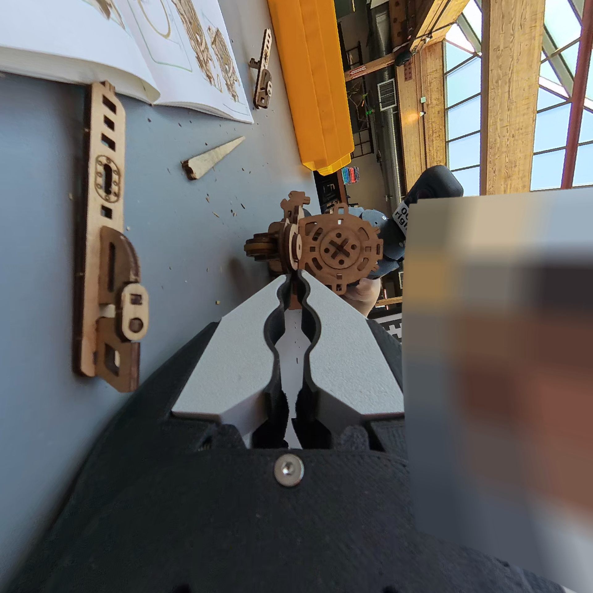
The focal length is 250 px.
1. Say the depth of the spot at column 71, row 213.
6.6 cm
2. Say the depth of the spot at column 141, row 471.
5.4 cm
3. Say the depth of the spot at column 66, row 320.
6.1 cm
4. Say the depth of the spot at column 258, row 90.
24.5 cm
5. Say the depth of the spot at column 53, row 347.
5.8 cm
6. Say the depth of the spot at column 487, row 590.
3.7 cm
